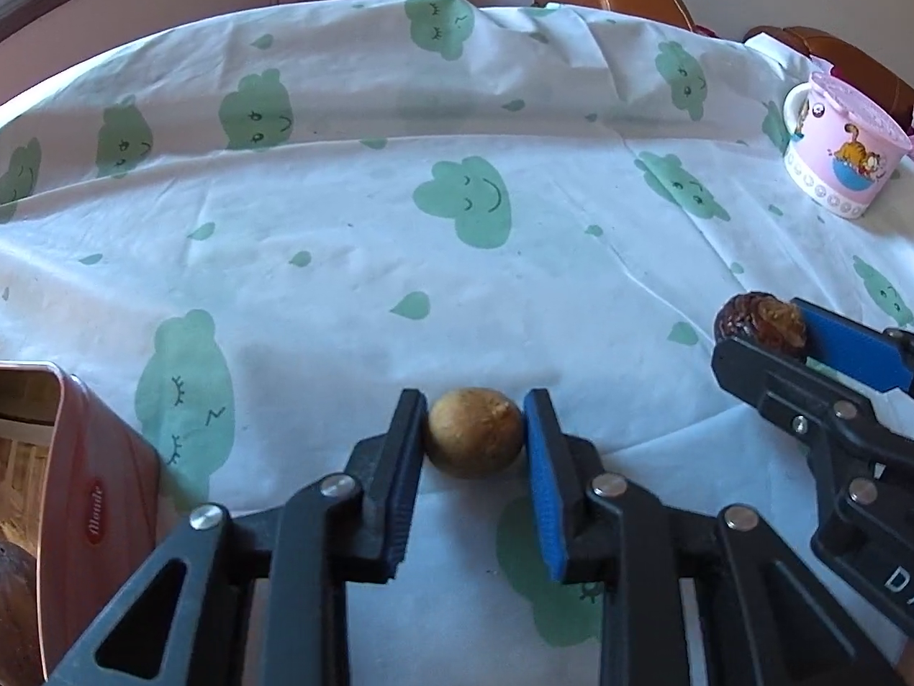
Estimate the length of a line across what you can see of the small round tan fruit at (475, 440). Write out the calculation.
Actual span ~ 2.4 cm
Endpoints: (475, 387), (475, 479)
Span in the image = 479 - 387 = 92 px
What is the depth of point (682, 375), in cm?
14.3
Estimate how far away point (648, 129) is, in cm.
26.4
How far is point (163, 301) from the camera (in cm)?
14.1
